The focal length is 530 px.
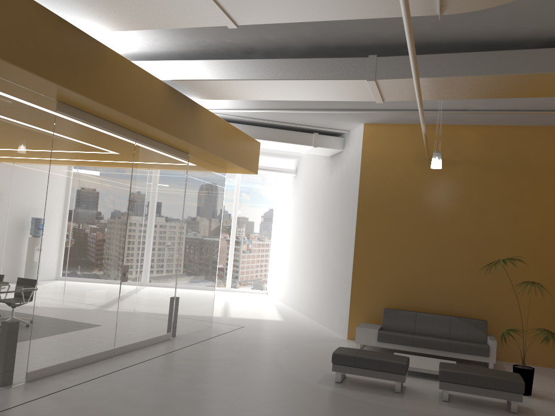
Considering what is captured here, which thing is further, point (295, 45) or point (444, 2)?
point (295, 45)

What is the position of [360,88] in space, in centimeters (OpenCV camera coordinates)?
(111, -161, 717)

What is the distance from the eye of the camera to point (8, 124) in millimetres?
5534

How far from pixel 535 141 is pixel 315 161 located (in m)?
5.79

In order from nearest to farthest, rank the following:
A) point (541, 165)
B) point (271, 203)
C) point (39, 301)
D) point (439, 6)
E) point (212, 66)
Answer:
point (439, 6)
point (39, 301)
point (212, 66)
point (541, 165)
point (271, 203)

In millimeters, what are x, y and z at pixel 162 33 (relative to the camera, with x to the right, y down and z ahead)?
(-1545, -2339, 7100)

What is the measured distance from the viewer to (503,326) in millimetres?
10068

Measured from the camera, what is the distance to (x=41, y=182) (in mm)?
6039

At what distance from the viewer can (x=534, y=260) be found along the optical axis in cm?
1001

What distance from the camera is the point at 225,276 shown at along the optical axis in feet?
60.6

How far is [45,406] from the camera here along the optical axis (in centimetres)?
528

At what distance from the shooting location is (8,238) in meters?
5.63

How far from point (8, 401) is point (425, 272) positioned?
305 inches

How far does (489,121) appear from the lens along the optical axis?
33.3ft

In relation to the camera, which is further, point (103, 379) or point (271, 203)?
point (271, 203)

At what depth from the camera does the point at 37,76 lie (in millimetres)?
5238

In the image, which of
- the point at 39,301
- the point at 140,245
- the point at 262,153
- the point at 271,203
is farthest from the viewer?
the point at 271,203

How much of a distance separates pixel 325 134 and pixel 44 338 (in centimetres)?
812

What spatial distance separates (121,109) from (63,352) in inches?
123

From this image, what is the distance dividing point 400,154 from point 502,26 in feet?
16.2

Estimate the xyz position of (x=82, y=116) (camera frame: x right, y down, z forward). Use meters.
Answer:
(-2.46, -1.16, 6.66)

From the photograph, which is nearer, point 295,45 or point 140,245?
point 295,45

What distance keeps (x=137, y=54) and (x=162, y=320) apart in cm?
435
